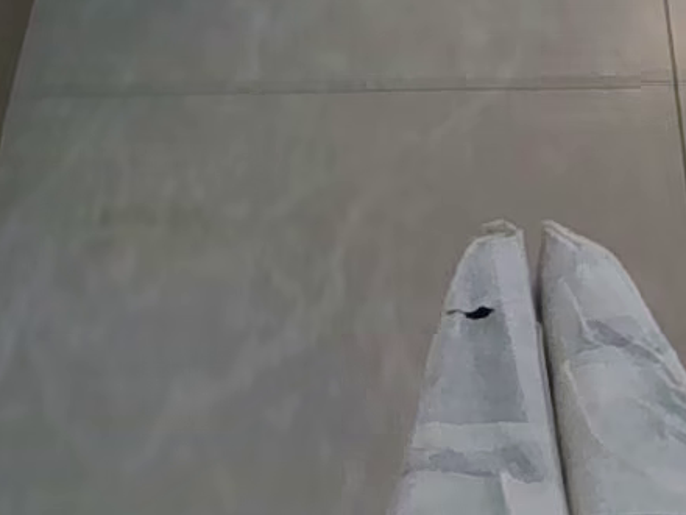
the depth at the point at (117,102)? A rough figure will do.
95cm
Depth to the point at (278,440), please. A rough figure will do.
78cm
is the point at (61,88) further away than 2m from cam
No
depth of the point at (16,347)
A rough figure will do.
84cm
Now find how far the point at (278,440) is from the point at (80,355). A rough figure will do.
18cm
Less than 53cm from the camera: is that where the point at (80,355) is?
No
